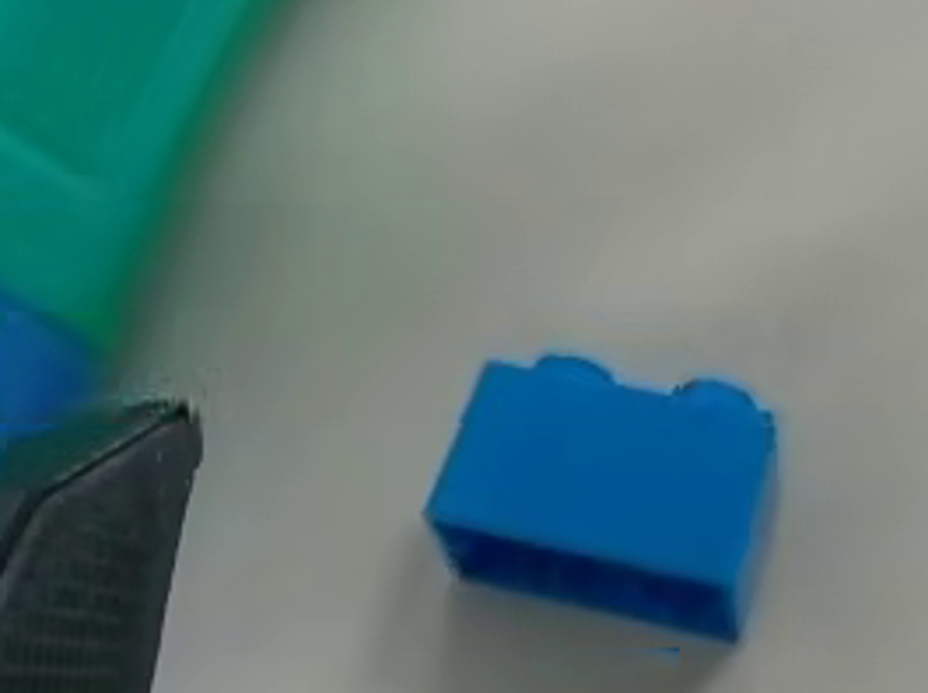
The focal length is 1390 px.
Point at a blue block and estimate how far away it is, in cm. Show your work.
Location: (604, 491)
Endpoints: (452, 448), (766, 521)
Span in the image = √((766 - 452)² + (521 - 448)²) = 322 px
Real span ≈ 3.5 cm
Distance from the camera = focal length · real span / span in the image = 1390 · 3.5 / 322 = 15.1 cm
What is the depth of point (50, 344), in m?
0.152
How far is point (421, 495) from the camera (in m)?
0.164
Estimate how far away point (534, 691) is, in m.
0.148
